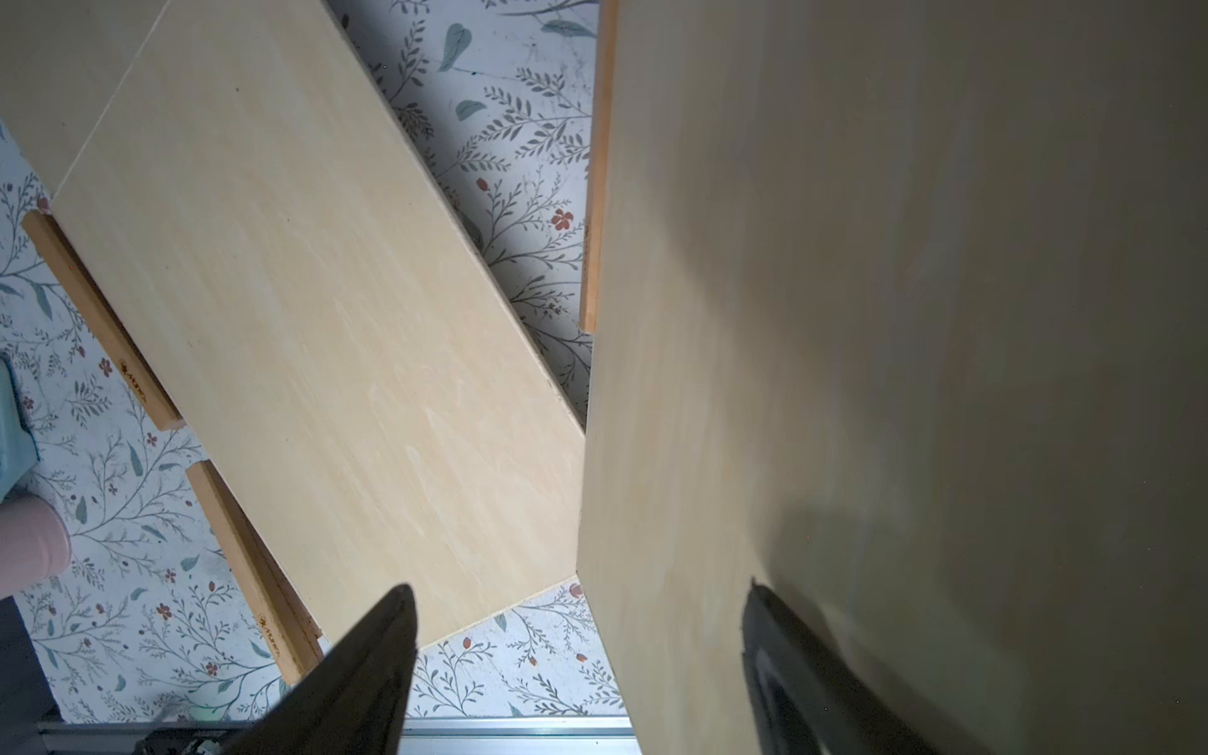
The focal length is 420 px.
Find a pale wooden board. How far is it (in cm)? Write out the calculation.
Position in the image: (287, 268)
Edge pixels: (148, 42), (497, 610)
Size in the image = sqrt((497 - 148)^2 + (610 - 42)^2) = 667 px
True size: about 43.9 cm
Depth = focal length * true size / size in the image = 420 * 43.9 / 667 = 27.6 cm
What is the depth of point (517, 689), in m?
0.37
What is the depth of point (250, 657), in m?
0.44
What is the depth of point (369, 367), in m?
0.29
